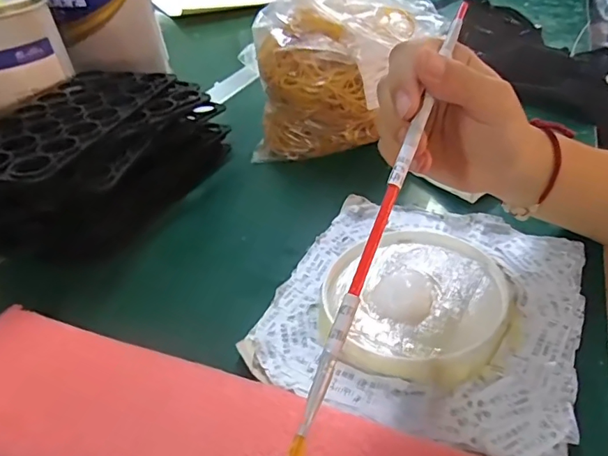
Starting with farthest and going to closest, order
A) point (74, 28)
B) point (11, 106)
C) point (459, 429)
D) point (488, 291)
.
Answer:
point (74, 28), point (11, 106), point (488, 291), point (459, 429)

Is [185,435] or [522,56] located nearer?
[185,435]

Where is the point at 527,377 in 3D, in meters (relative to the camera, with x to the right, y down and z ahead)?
(0.129, 0.087, 0.265)

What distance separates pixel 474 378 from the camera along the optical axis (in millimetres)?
271

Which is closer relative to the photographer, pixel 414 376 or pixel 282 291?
pixel 414 376

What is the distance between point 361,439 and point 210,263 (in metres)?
0.196

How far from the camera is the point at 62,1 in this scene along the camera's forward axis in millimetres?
540

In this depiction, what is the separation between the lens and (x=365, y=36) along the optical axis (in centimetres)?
43.5

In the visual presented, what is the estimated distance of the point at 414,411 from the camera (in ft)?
0.858

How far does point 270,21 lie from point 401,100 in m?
0.311

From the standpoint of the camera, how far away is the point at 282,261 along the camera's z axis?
38.5cm

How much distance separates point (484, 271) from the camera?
0.323m

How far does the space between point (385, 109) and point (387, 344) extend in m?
0.136

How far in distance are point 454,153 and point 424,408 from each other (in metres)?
0.149

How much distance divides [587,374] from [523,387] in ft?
0.136

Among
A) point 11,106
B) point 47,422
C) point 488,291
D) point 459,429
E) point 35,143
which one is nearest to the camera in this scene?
point 459,429

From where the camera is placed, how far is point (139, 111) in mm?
428

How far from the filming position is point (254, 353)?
29.9 centimetres

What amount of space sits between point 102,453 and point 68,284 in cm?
16.8

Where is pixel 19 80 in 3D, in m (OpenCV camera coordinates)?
(-0.247, -0.130, 0.478)

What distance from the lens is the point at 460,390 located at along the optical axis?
26.5cm

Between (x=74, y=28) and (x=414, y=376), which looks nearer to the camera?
(x=414, y=376)

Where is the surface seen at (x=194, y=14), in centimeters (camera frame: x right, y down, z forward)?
(-20.0, -40.1, 96.9)
